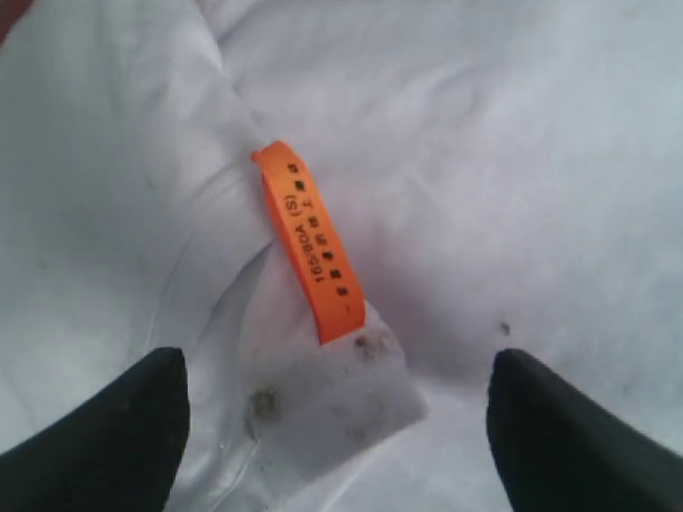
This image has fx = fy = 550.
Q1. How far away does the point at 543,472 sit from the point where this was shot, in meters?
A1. Approx. 0.096 m

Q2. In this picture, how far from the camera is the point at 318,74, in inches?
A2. Approx. 6.8 in

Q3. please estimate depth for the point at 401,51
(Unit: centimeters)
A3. Approx. 16.0 cm

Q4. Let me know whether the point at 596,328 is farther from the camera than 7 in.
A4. No

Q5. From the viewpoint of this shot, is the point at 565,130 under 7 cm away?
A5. No

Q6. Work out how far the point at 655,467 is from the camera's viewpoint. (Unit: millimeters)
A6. Approx. 76 mm

